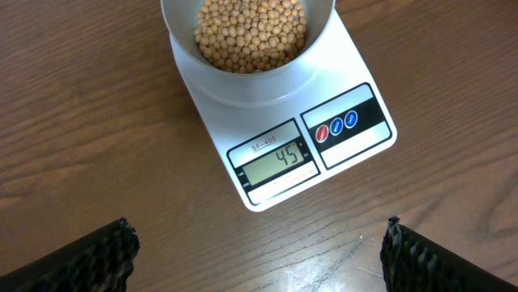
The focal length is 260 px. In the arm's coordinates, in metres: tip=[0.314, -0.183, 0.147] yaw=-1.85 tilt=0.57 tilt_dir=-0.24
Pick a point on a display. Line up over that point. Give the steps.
Display: at (285, 157)
Spot straight below the gripper: (263, 202)
Error right in the picture: about 0.019 m
Error up in the picture: about 0.040 m
Picture right, in the arm's axes = (cos(yaw), sin(yaw)) = (cos(-1.85), sin(-1.85)) = (-0.276, -0.961)
Picture up, in the arm's axes = (-sin(yaw), cos(yaw)) = (0.961, -0.276)
Move = error right * picture right + error up * picture up = 0.019 * (-0.276, -0.961) + 0.040 * (0.961, -0.276) = (0.033, -0.029) m
Target = tip + move = (0.314, -0.183) + (0.033, -0.029) = (0.347, -0.212) m
Length of the move = sqrt(0.033^2 + (-0.029)^2) = 0.044 m
Lined up to begin with (within 0.02 m)? 0.044 >= 0.02, so no
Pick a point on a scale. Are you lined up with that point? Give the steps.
Scale: at (299, 122)
Spot straight below the gripper: (263, 202)
Error right in the picture: about 0.032 m
Error up in the picture: about 0.070 m
Picture right, in the arm's axes = (cos(yaw), sin(yaw)) = (cos(-1.85), sin(-1.85)) = (-0.276, -0.961)
Picture up, in the arm's axes = (-sin(yaw), cos(yaw)) = (0.961, -0.276)
Move = error right * picture right + error up * picture up = 0.032 * (-0.276, -0.961) + 0.070 * (0.961, -0.276) = (0.058, -0.050) m
Target = tip + move = (0.314, -0.183) + (0.058, -0.050) = (0.372, -0.233) m
Length of the move = sqrt(0.058^2 + (-0.050)^2) = 0.077 m
Lined up (within 0.02 m)? 0.077 >= 0.02, so no
